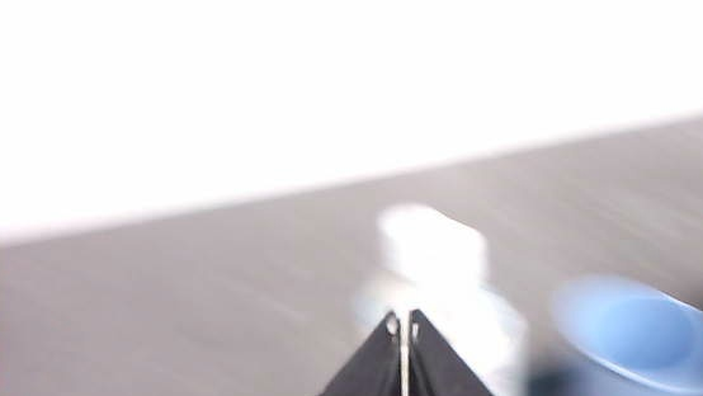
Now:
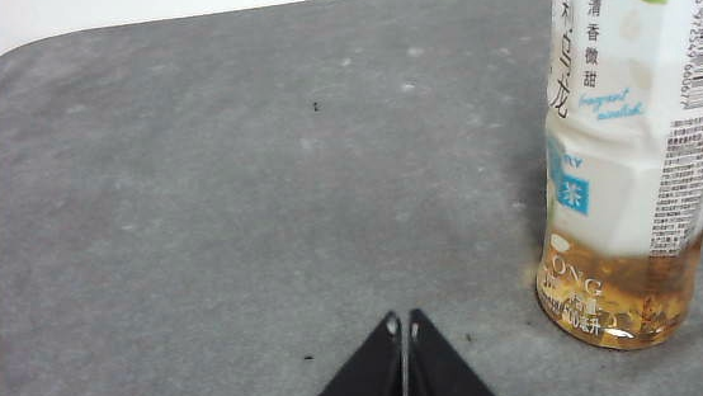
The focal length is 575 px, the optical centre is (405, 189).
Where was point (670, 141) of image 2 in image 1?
out of view
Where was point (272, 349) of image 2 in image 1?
out of view
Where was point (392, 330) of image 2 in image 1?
on the gripper
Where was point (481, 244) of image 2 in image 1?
out of view
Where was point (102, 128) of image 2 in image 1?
out of view
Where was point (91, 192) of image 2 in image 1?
out of view
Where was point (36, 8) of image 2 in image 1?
out of view
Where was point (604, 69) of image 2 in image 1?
hidden
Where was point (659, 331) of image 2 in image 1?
out of view
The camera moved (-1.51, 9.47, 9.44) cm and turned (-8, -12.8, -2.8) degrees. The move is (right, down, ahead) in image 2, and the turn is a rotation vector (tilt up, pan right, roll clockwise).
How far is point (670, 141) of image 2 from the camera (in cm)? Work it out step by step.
Same point in image 1: out of view, so can't triangulate
Depth by eye ≈ 20.2 cm
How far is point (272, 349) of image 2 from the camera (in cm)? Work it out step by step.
Same point in image 1: out of view, so can't triangulate
Depth by eye ≈ 27.0 cm
